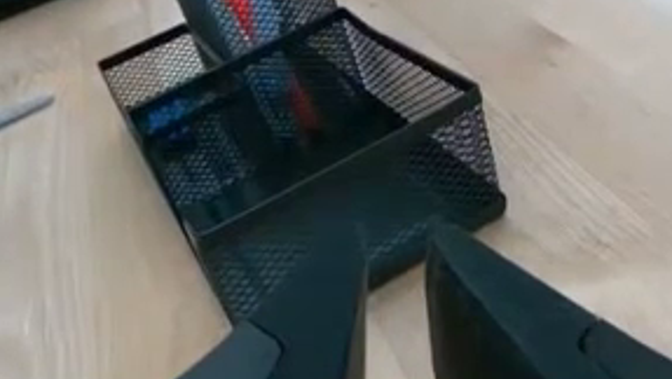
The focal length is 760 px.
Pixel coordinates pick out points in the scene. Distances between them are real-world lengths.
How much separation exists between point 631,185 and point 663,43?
96 millimetres

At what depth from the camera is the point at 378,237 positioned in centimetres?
27.0

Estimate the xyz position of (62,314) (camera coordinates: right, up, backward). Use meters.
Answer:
(-0.107, -0.048, -0.300)

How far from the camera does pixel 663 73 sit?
0.314 metres

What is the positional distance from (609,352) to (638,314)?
171 millimetres

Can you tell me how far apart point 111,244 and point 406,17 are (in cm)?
20.2

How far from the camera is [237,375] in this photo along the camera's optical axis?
0.213 ft

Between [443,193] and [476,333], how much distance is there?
0.617ft

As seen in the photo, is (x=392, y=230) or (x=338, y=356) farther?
(x=392, y=230)

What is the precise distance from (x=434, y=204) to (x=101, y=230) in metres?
0.155

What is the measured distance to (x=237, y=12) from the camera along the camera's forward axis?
298mm

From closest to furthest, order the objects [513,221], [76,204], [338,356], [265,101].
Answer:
[338,356] → [513,221] → [265,101] → [76,204]

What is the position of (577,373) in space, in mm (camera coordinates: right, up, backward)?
(20, -15, -66)

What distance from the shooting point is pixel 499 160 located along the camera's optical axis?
0.981 ft

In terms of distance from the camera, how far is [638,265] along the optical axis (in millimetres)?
242

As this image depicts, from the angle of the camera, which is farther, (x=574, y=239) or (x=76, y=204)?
(x=76, y=204)

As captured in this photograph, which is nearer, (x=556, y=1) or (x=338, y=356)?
(x=338, y=356)

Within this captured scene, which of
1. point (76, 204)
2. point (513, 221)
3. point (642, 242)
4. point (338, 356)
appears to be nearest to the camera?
point (338, 356)

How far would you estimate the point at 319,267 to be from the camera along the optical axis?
3.55 inches

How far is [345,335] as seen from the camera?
0.240 feet

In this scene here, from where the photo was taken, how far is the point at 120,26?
0.532 m

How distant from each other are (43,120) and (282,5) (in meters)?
0.211

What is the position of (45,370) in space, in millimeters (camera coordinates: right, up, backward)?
(-104, -65, -278)
